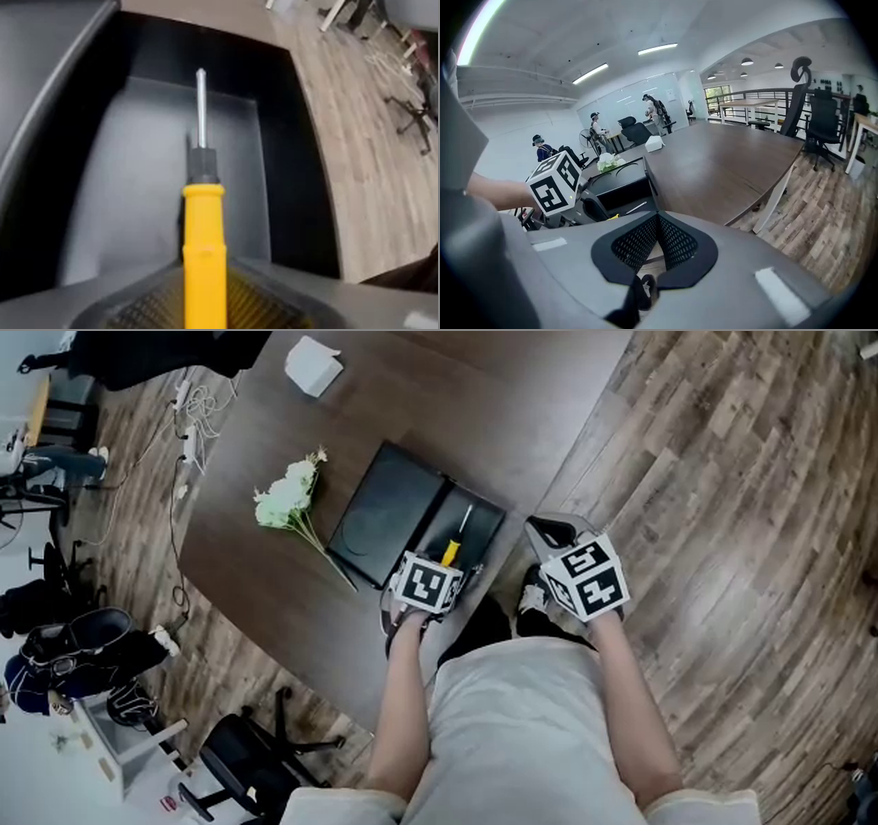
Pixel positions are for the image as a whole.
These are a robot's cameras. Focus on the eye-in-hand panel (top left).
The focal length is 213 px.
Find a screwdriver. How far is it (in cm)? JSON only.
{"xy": [202, 274], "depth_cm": 10.2}
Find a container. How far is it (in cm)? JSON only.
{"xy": [114, 188], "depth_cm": 12.2}
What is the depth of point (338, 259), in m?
0.073
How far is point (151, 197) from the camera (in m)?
0.125
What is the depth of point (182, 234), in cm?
12.0
